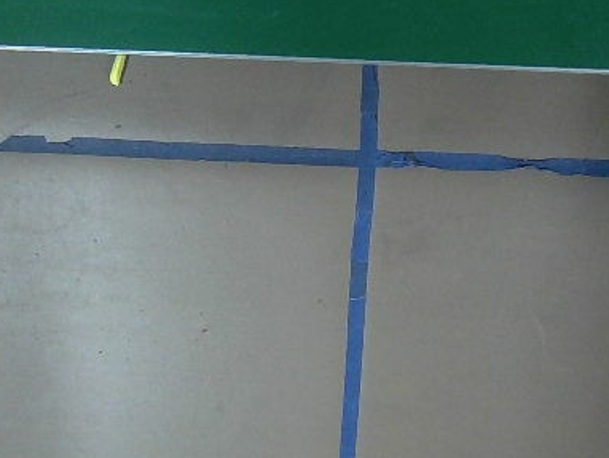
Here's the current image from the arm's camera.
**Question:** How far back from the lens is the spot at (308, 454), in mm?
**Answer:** Judging by eye, the spot at (308, 454) is 471 millimetres from the camera.

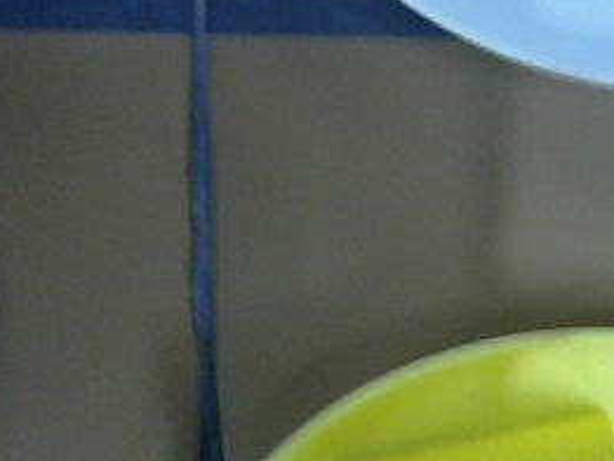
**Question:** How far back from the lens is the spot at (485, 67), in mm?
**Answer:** Judging by eye, the spot at (485, 67) is 231 millimetres from the camera.

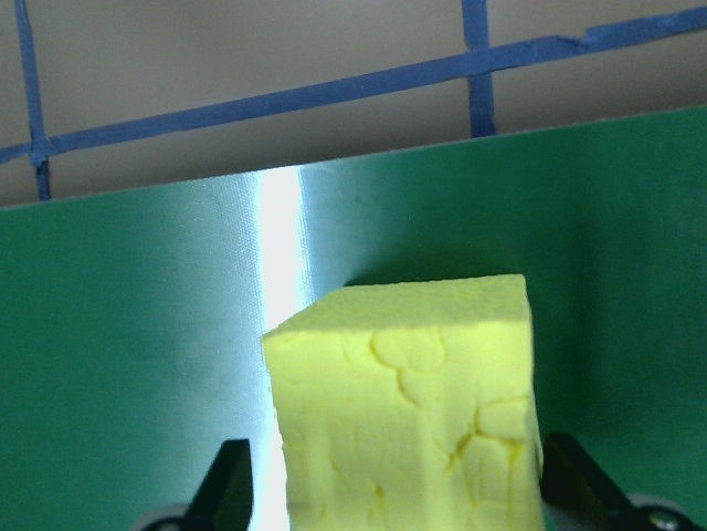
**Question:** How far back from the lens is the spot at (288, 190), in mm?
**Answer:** Judging by eye, the spot at (288, 190) is 167 millimetres from the camera.

